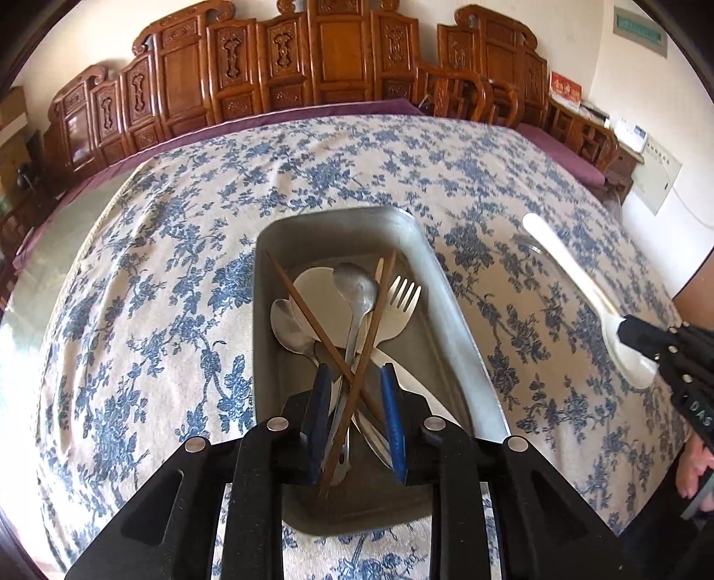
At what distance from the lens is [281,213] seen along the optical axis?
0.292 m

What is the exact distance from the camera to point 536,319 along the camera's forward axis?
214mm

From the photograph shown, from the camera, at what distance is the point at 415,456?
69mm

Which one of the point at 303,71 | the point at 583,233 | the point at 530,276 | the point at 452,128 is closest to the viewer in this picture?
the point at 530,276

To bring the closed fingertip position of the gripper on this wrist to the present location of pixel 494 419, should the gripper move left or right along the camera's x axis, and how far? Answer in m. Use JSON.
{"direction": "right", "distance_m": 0.074}

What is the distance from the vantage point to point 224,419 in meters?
0.164

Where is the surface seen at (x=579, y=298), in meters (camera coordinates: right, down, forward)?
(0.247, -0.006, 0.230)

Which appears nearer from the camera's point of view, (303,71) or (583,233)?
(583,233)

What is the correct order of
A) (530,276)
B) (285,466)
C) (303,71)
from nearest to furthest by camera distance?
(285,466) < (530,276) < (303,71)

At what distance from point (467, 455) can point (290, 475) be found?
0.050 m

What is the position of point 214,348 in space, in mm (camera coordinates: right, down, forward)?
(-112, 35, 194)

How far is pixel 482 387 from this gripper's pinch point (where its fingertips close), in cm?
7.1

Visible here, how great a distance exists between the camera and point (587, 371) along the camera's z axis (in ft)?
0.597

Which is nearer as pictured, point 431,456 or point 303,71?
point 431,456

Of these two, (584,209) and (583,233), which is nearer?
(583,233)

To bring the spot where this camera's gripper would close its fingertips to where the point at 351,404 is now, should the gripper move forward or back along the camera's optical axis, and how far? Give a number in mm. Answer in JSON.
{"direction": "forward", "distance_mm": 26}

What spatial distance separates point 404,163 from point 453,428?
386mm

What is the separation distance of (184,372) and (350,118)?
0.567 m

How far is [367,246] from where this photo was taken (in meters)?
0.238

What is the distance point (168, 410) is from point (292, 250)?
0.546 ft

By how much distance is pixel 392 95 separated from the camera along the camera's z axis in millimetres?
958

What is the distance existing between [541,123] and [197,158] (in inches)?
65.31

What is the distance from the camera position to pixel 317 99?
0.930 meters

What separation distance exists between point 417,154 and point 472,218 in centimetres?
17.6

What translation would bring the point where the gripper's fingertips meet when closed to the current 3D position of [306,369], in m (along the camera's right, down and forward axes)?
(-0.035, 0.011, 0.058)

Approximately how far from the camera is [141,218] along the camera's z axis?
0.968ft

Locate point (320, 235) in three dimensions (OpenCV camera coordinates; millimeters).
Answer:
(-30, -56, 220)
